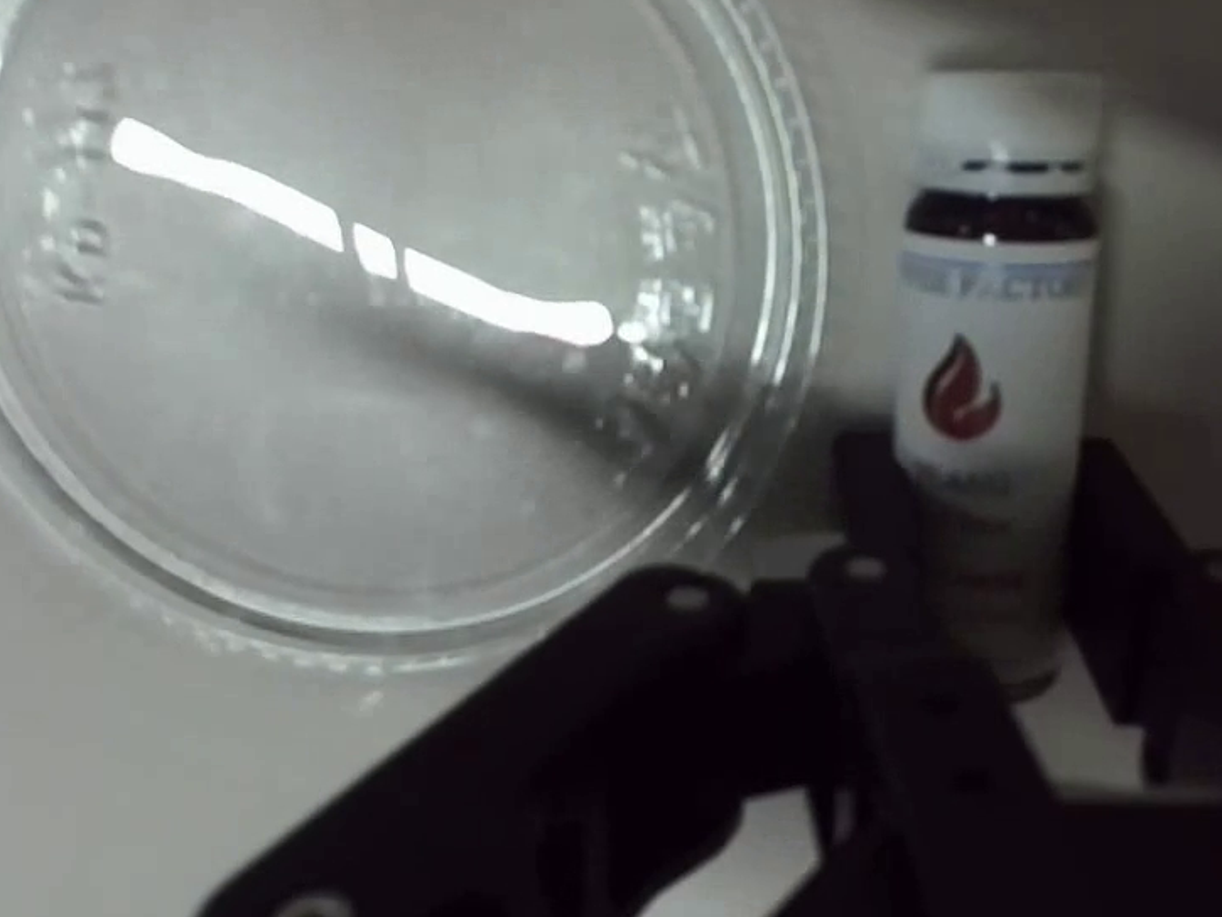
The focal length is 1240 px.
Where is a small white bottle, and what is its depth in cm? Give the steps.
Position in the image: (996, 358)
Edges: (895, 373), (1092, 388)
Span in the image = √((1092 - 895)² + (388 - 373)²) = 198 px
Actual span ≈ 2.5 cm
Depth = focal length × actual span / span in the image = 1240 × 2.5 / 198 = 15.7 cm
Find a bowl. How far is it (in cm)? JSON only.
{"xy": [346, 475], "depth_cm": 17.2}
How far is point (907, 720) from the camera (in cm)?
9.5
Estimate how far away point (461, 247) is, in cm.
16.6
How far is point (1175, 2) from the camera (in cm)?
16.2
